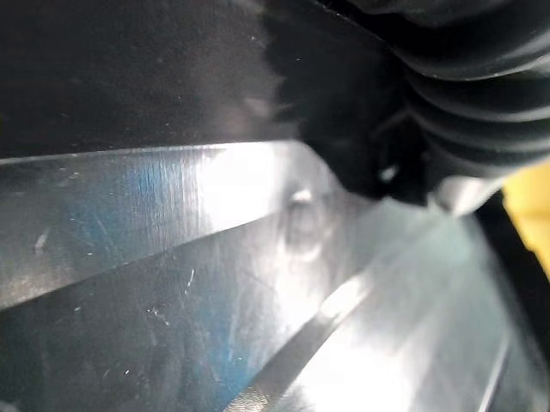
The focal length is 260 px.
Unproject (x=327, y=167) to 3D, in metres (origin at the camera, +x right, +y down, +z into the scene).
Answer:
(0.016, -0.016, 0.092)

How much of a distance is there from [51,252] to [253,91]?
4.9 centimetres

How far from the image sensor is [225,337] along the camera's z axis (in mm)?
65

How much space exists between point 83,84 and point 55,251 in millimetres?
30

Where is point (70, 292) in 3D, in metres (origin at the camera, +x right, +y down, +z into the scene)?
(-0.038, 0.014, 0.047)

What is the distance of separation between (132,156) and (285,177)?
0.135ft

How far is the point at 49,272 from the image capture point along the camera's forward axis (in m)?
0.05

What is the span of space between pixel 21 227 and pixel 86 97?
0.084 ft

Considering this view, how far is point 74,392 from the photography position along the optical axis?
0.04 m

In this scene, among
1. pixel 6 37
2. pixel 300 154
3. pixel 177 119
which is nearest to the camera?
pixel 6 37

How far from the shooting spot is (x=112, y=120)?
0.05 metres

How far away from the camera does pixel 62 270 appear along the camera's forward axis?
47 millimetres

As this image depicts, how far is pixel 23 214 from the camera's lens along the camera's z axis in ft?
0.15

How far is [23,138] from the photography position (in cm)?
4.6

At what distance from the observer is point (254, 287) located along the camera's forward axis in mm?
72

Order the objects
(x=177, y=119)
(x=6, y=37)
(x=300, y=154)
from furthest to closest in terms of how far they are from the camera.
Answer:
(x=300, y=154) → (x=177, y=119) → (x=6, y=37)

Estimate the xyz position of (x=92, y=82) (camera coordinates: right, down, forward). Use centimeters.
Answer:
(-3.0, -2.1, 4.1)

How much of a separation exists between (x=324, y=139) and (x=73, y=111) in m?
0.06

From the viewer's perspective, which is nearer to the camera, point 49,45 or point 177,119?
point 49,45

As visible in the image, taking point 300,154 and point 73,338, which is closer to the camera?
point 73,338

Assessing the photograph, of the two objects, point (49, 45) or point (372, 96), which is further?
point (372, 96)

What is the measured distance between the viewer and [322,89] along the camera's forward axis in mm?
60
